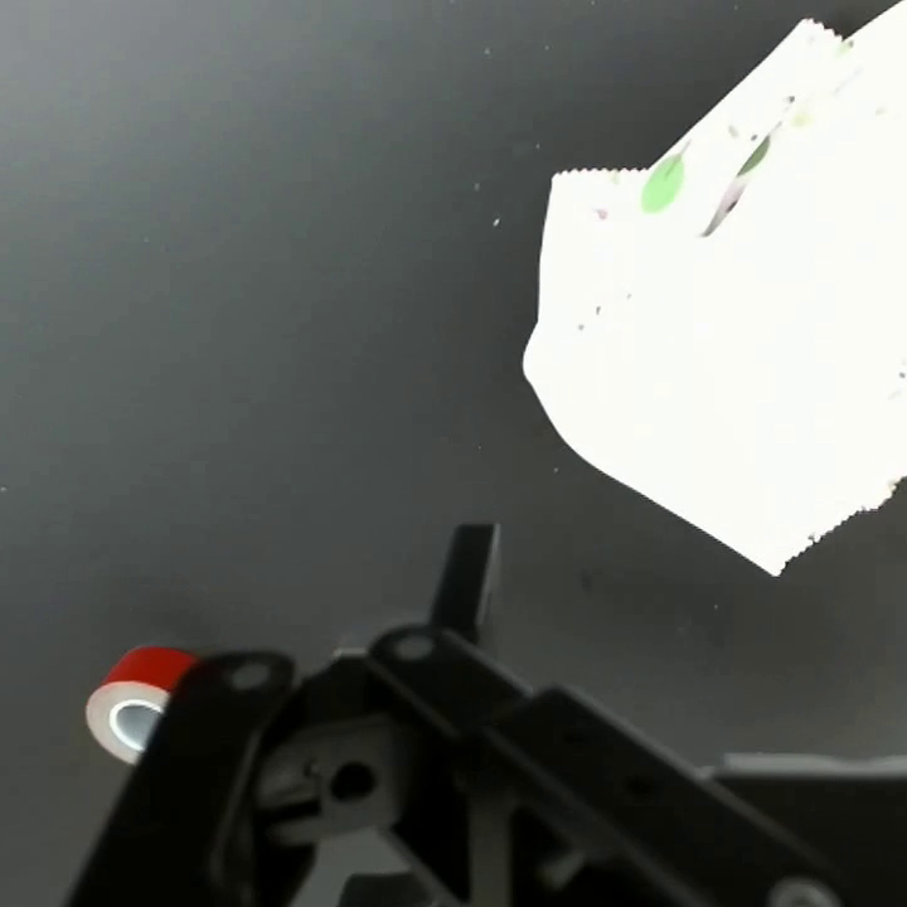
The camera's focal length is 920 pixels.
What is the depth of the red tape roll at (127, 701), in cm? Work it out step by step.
Actual span ≈ 5.1 cm
Edge pixels: (102, 746), (161, 647)
Span in pixels = √((161 − 102)² + (746 − 647)²) = 115 px
Distance = focal length × actual span / span in pixels = 920 × 5.1 / 115 = 40.8 cm
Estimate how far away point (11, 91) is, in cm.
30.9
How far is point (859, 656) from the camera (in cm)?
38.4
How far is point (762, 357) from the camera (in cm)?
32.4
